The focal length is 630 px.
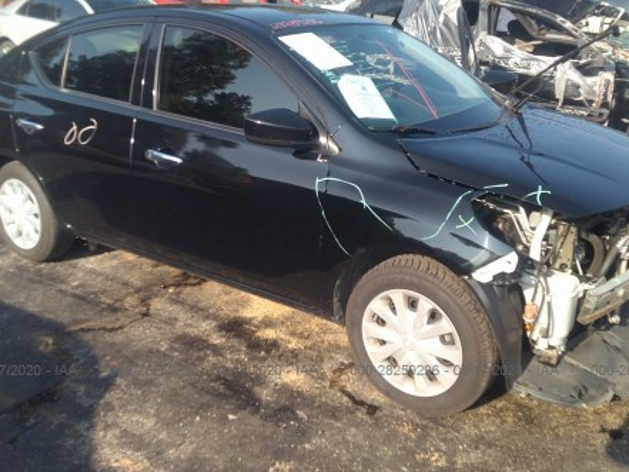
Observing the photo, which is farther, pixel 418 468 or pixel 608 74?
pixel 608 74

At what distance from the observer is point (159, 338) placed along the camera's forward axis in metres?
3.48

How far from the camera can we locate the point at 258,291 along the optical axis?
3313 mm

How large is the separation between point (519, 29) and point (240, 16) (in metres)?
4.58

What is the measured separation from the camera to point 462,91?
3.60 metres

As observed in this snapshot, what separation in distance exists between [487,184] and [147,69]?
77.5 inches

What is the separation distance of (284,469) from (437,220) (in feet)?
3.82

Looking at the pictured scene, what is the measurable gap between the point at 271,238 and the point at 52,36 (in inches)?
84.9

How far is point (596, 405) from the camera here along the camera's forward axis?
2.63 m

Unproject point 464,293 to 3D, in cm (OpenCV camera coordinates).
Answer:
(61, 23, 257)

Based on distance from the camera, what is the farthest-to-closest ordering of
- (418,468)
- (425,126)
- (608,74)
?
1. (608,74)
2. (425,126)
3. (418,468)

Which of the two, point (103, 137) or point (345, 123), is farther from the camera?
point (103, 137)

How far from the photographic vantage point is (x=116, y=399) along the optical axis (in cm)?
298

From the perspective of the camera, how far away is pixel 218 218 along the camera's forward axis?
324 centimetres

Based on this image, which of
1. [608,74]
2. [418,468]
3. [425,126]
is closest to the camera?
[418,468]

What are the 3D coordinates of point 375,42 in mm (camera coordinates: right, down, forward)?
(355, -1122, 3573)

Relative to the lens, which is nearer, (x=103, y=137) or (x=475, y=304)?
(x=475, y=304)

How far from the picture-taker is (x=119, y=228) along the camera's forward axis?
12.3ft

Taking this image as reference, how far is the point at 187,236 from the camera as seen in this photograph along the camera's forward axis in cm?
342

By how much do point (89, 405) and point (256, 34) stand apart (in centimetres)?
193

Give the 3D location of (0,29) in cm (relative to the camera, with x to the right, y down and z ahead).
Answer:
(-575, -380, 1160)

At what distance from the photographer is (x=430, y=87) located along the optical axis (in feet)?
11.3

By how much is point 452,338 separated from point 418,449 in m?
0.47
